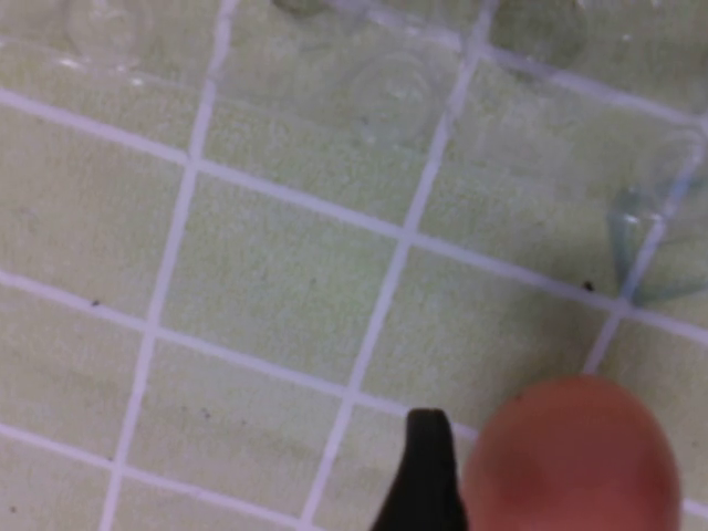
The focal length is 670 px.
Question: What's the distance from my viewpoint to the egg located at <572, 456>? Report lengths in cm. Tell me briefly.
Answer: The egg located at <572, 456> is at a depth of 12.3 centimeters.

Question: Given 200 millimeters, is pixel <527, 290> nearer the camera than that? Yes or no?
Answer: yes

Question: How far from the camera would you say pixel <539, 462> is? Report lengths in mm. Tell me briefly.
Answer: From where the picture was taken, pixel <539, 462> is about 125 millimeters away.

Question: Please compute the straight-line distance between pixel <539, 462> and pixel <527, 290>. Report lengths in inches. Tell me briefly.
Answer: Measured point to point, pixel <539, 462> and pixel <527, 290> are 1.6 inches apart.

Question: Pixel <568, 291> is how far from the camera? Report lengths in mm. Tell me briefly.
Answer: Looking through the camera, pixel <568, 291> is about 150 millimeters away.

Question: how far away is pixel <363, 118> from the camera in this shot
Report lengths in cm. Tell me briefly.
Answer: Pixel <363, 118> is at a depth of 14.1 centimeters.

